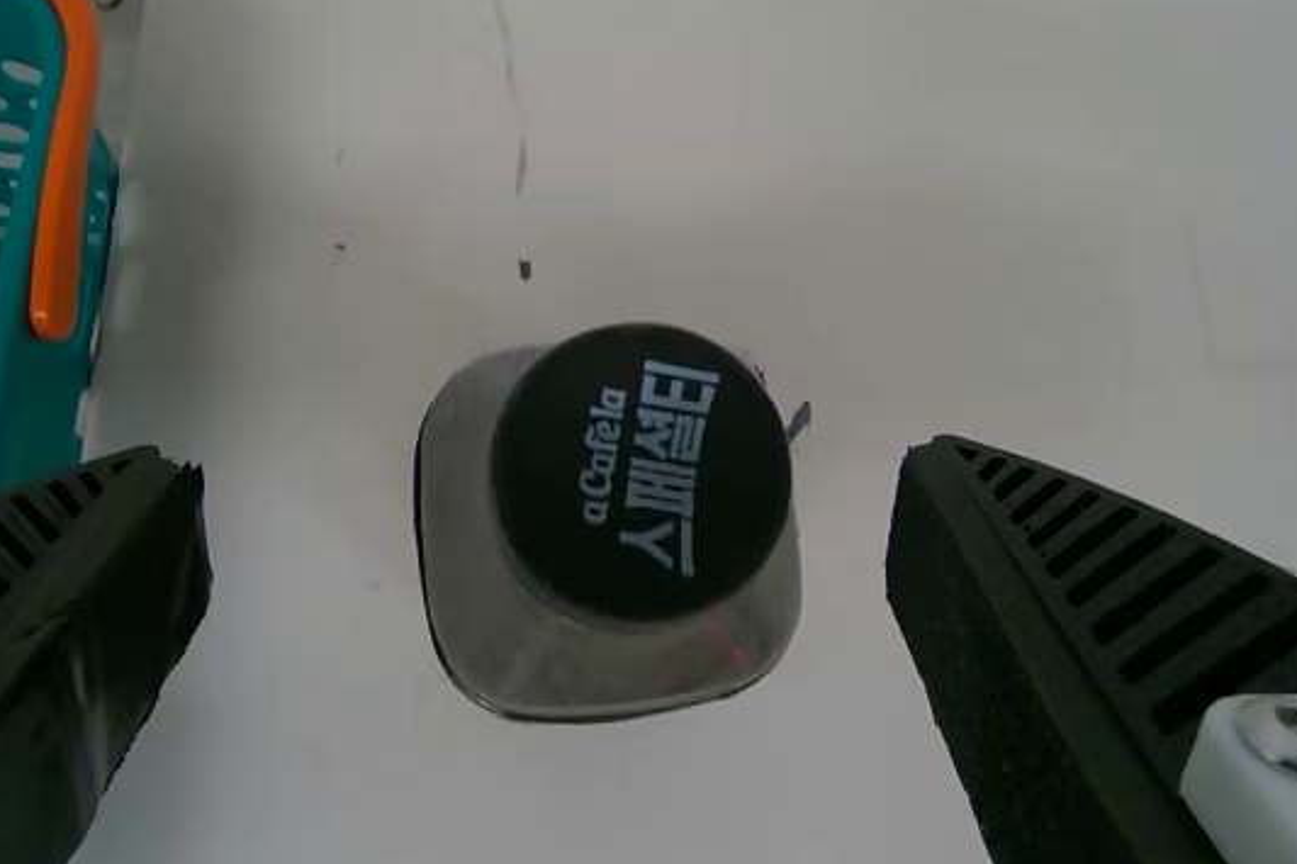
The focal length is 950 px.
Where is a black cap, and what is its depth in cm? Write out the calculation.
Position in the image: (638, 463)
Endpoints: (492, 473), (789, 473)
Apparent size = 789 - 492 = 297 px
True size ~ 3.7 cm
Distance from the camera = focal length * true size / apparent size = 950 * 3.7 / 297 = 11.8 cm
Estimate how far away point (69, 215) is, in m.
0.230
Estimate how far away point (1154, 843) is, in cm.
6.3
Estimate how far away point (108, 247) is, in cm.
29.2
